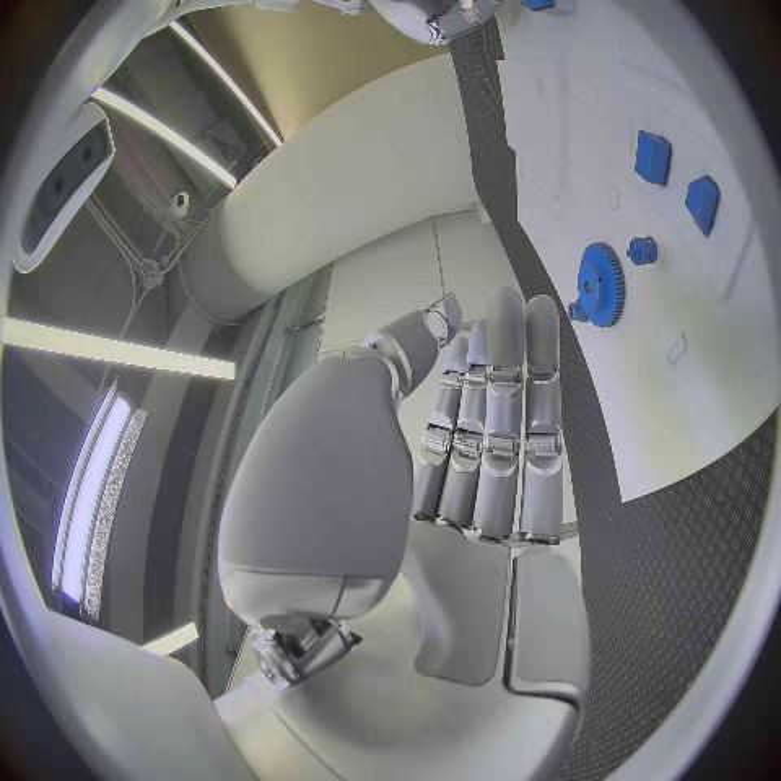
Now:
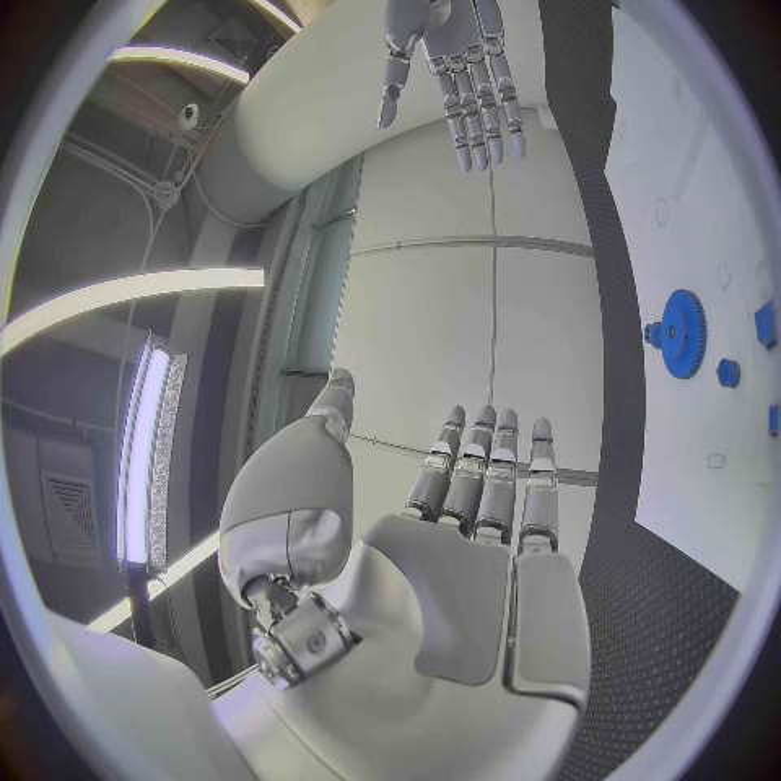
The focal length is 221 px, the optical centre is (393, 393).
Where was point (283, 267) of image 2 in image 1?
[256, 366]
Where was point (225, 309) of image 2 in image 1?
[194, 403]
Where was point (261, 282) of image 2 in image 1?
[233, 375]
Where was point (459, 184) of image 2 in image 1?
[416, 284]
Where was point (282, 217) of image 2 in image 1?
[257, 318]
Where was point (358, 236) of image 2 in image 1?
[326, 337]
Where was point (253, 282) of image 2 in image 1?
[225, 374]
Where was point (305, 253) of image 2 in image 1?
[276, 355]
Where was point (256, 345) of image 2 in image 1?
[224, 440]
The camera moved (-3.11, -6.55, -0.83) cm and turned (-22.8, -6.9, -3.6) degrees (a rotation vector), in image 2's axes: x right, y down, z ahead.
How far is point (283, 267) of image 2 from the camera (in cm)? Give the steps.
Match in image 1: (256, 366)
Lens distortion: too large to triangulate
Depth by eye: about 151.5 cm
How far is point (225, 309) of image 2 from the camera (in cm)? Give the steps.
Match in image 1: (194, 403)
Lens distortion: too large to triangulate
Depth by eye: about 131.7 cm
